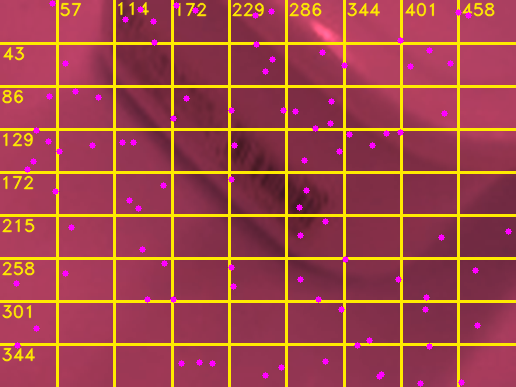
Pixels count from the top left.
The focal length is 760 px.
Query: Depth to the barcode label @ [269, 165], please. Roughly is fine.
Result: About 17 centimeters
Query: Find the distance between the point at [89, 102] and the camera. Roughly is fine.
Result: About 20 centimeters
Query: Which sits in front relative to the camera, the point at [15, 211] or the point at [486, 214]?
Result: The point at [15, 211]
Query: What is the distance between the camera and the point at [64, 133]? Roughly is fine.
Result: About 19 centimeters
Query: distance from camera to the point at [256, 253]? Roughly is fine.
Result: About 19 centimeters
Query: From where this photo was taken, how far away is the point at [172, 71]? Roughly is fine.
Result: About 18 centimeters
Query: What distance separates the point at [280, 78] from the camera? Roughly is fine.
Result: About 15 centimeters
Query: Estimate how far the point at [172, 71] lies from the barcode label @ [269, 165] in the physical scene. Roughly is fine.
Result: About 3 centimeters
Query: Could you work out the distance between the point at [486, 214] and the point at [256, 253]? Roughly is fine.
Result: About 7 centimeters
